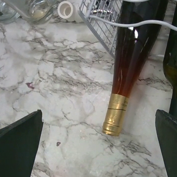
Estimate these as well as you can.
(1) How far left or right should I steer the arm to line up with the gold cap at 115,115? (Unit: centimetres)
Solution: right 2 centimetres
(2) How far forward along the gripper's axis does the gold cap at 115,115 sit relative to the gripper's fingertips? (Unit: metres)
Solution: 0.08 metres
